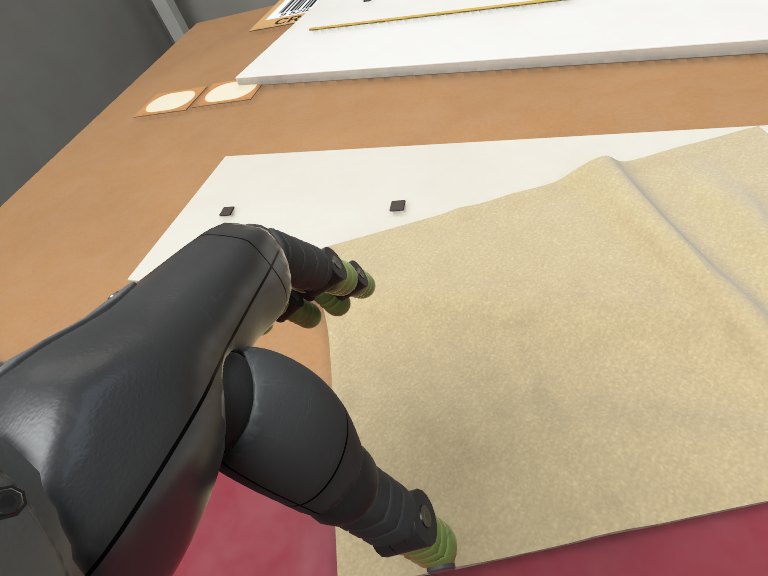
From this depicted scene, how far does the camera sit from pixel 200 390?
3.23 inches

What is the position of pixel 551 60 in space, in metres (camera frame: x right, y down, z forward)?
(0.231, -0.314, 0.612)

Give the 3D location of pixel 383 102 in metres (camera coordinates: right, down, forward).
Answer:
(-0.001, -0.280, 0.670)

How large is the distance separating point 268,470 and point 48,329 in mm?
543

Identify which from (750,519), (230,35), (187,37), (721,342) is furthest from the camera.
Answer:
(187,37)

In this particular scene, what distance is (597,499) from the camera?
0.850 feet

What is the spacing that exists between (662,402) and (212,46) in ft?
3.841

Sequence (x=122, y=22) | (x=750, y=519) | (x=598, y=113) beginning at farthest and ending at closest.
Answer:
(x=122, y=22) → (x=598, y=113) → (x=750, y=519)

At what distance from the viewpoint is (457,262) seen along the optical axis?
39.9 centimetres

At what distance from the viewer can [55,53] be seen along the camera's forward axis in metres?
1.483

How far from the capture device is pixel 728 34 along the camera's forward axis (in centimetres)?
53.4

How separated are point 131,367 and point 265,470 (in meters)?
0.038

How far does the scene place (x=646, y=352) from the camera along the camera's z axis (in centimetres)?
31.6

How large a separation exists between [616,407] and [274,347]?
0.282 m

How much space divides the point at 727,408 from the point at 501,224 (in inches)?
8.68

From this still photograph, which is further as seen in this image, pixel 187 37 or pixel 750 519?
pixel 187 37

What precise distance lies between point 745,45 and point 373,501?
681 millimetres

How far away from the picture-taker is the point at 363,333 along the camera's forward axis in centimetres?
38.9

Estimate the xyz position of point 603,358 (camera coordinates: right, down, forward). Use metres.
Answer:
(0.160, 0.051, 0.323)

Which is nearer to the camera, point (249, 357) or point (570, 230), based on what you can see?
point (249, 357)

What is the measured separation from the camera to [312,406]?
0.332 feet

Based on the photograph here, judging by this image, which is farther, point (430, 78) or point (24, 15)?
point (24, 15)

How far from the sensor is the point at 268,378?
0.096 meters
